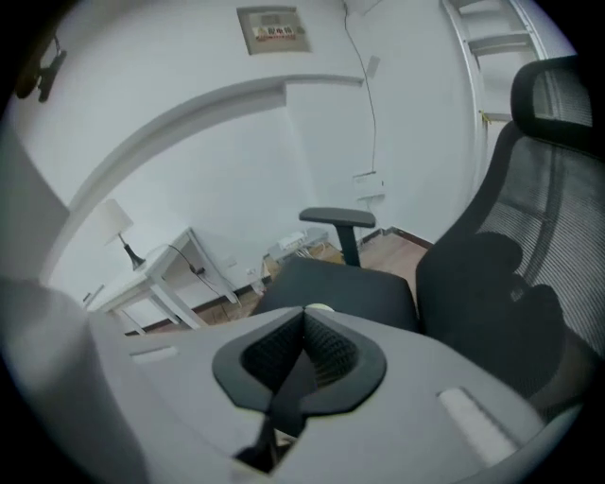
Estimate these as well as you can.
How far is the point at (x=360, y=248) from me, looking through this camera?
(A) 628 millimeters
(B) 2756 millimeters
(C) 300 millimeters
(D) 1315 millimeters
Answer:
(D) 1315 millimeters
In three-dimensional space, how far apart are the point at (x=429, y=178) and the point at (x=380, y=300)?
(A) 1994 millimeters
(B) 958 millimeters
Answer:
(B) 958 millimeters
Estimate the camera's range to the point at (x=410, y=231).
(A) 1842 millimeters
(B) 1141 millimeters
Answer:
(B) 1141 millimeters
Is the point at (x=422, y=148) less than 320 millimeters away from where the picture was taken?
(A) Yes
(B) No
Answer:
(B) No
closer one? the point at (x=378, y=292) / the point at (x=429, y=178)
(A) the point at (x=378, y=292)
(B) the point at (x=429, y=178)
Answer:
(A) the point at (x=378, y=292)
What's the distance to the point at (x=380, y=300) from the camera position?
(A) 210 millimeters
(B) 356 millimeters
Answer:
(B) 356 millimeters
Can you measure the point at (x=378, y=292) to the point at (x=422, y=148)?
(A) 512 millimeters
(B) 992 millimeters
Answer:
(B) 992 millimeters
Quick one: depth of the point at (x=302, y=204)?
(A) 1105 millimeters
(B) 2400 millimeters
Answer:
(A) 1105 millimeters
